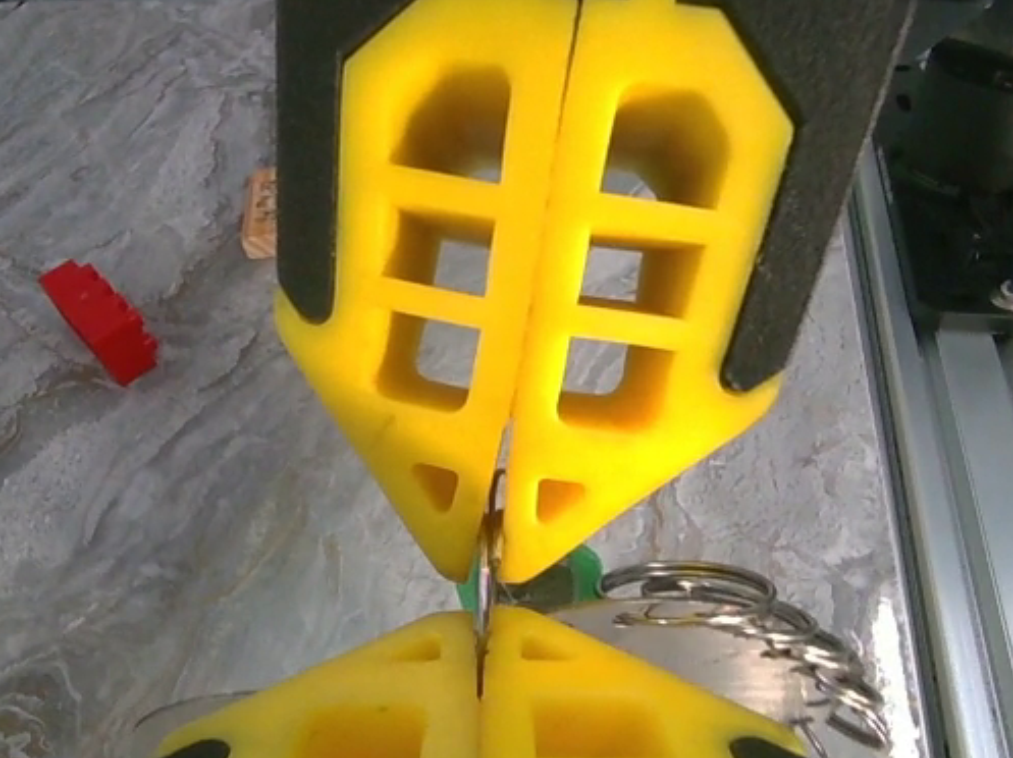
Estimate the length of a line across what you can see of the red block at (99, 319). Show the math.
True size ≈ 2.4 cm
Opposite edges: (80, 335), (123, 300)
Size in pixels = √((123 - 80)² + (335 - 300)²) = 55 px
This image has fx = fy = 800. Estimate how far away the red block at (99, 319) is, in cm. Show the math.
Distance = focal length · true size / size in pixels = 800 · 2.4 / 55 = 34.9 cm
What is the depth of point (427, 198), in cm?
7.4
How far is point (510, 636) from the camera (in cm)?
8.3
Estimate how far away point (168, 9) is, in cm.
63.9
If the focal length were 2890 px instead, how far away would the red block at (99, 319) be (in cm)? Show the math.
Distance = focal length · true size / size in pixels = 2890 · 2.4 / 55 = 126.1 cm
